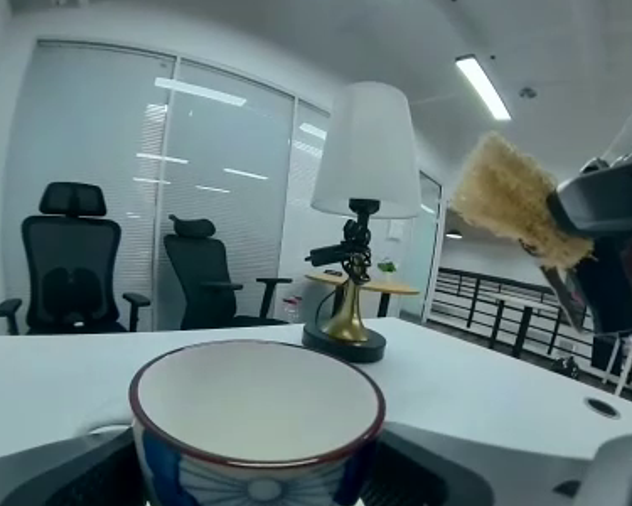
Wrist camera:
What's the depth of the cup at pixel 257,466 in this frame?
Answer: Approx. 39 mm.
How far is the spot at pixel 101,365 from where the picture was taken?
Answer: Approx. 196 mm.
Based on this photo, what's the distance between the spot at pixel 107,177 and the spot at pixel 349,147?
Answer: Approx. 1824 mm.
